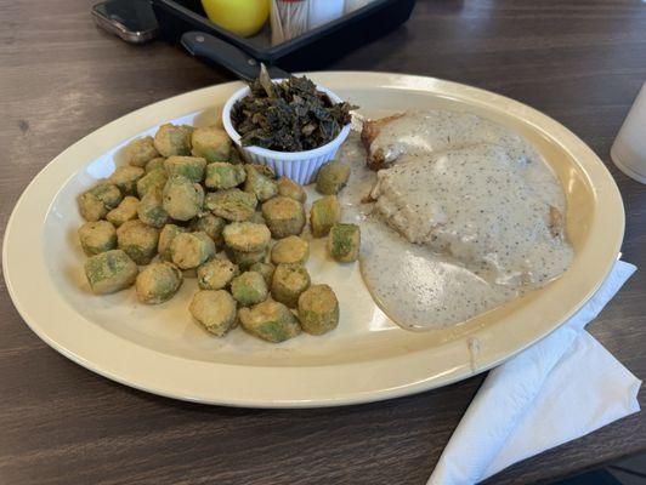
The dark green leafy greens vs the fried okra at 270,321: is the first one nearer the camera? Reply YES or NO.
NO
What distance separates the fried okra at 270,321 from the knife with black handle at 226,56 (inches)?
8.0
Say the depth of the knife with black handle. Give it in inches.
20.3
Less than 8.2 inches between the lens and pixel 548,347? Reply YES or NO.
NO
